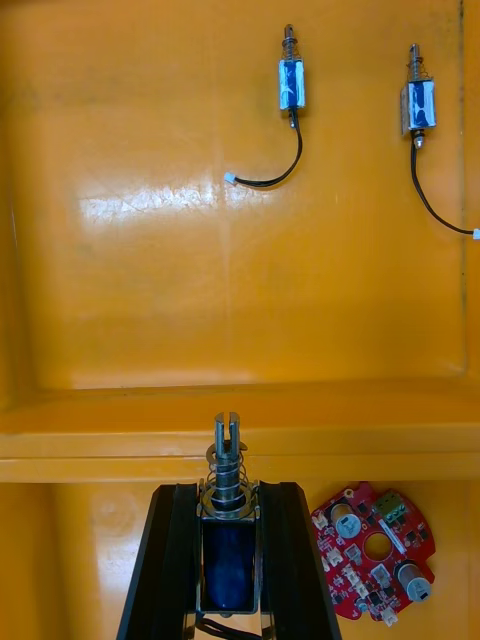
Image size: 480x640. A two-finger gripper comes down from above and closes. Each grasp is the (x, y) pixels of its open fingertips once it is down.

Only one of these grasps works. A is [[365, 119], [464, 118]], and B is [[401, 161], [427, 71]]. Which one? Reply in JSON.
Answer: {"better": "A", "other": "slips"}

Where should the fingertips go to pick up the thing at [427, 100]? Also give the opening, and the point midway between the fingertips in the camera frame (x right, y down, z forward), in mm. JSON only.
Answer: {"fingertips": [[383, 101], [447, 96]], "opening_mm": 37, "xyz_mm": [112, -128, 235]}

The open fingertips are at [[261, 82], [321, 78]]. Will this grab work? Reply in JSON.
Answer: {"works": true}

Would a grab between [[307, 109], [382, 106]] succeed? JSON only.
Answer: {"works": false, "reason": "finger_hits_object"}

